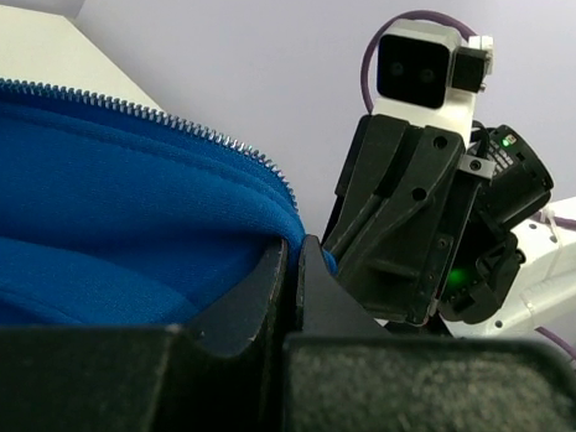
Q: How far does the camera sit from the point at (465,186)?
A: Around 0.258 m
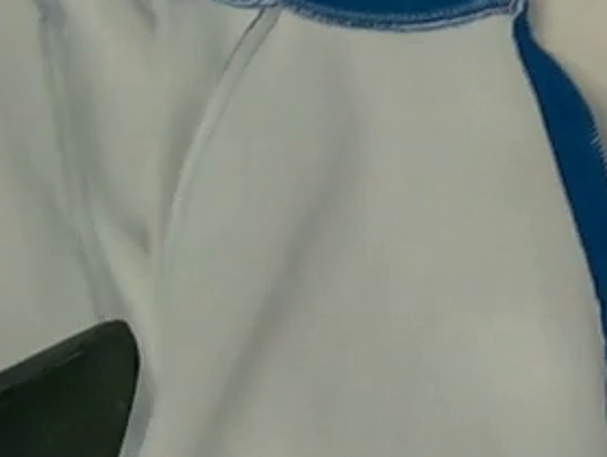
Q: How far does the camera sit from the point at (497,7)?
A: Around 0.346 m
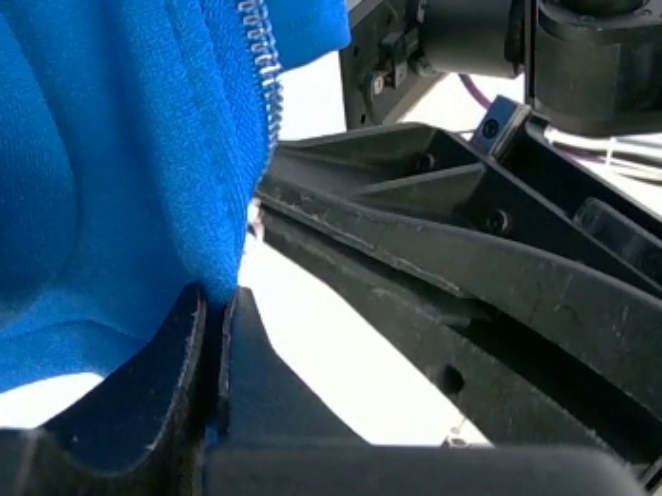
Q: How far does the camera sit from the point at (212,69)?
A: Around 0.126 m
